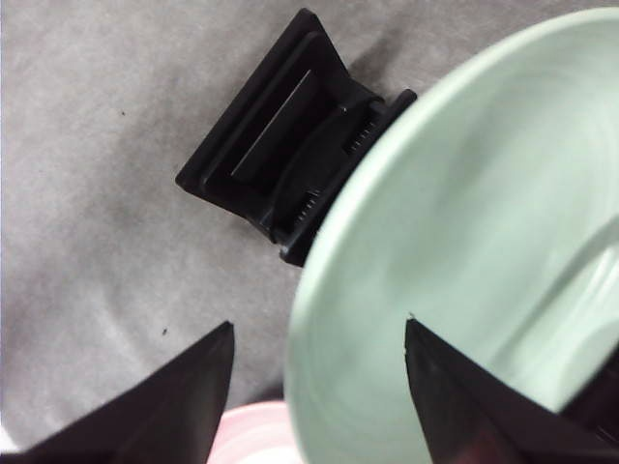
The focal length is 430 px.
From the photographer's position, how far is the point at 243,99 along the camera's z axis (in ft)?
0.752

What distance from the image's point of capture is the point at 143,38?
360mm

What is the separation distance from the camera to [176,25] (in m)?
0.352

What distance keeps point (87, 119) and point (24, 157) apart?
70mm

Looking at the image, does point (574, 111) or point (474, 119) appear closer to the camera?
point (474, 119)

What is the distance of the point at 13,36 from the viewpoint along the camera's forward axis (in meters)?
0.406

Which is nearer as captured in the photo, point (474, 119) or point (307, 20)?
point (474, 119)

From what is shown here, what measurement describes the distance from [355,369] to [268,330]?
0.141 meters

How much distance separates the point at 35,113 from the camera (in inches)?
15.04

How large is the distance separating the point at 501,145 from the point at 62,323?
0.338 m

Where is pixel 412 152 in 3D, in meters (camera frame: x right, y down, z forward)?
(0.028, -0.023, 0.129)

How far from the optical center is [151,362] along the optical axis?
1.030 feet

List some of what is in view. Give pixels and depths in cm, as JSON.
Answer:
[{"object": "rack", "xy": [281, 145], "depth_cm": 26.1}, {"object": "green plate", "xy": [484, 222], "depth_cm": 18.1}]

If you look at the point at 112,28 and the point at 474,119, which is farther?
the point at 112,28

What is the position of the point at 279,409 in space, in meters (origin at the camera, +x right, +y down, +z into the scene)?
(-0.022, 0.105, 0.256)

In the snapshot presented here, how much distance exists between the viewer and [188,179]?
233 mm

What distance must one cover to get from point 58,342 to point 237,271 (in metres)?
0.160

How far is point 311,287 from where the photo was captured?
4.48 inches
